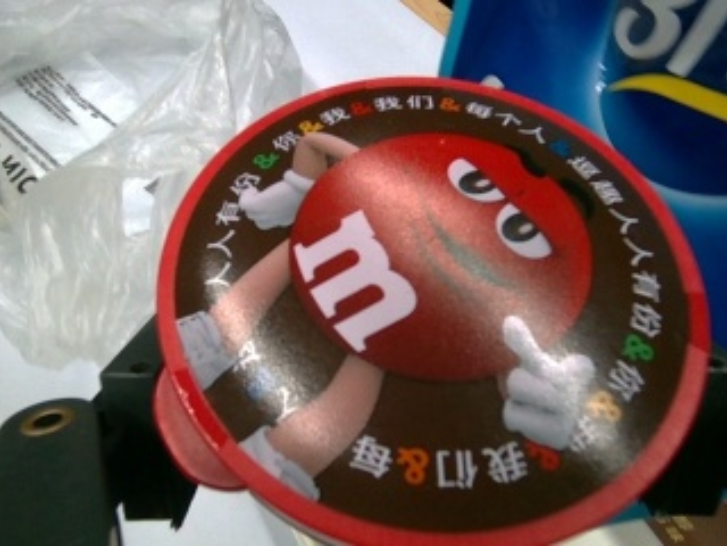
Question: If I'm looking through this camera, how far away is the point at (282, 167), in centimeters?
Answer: ~8 centimeters

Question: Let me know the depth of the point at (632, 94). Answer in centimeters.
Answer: ~14 centimeters

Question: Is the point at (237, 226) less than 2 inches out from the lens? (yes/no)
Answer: no

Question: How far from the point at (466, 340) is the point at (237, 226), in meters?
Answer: ~0.04 meters

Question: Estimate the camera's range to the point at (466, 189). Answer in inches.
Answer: ~3 inches

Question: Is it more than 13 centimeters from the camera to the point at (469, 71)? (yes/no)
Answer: yes

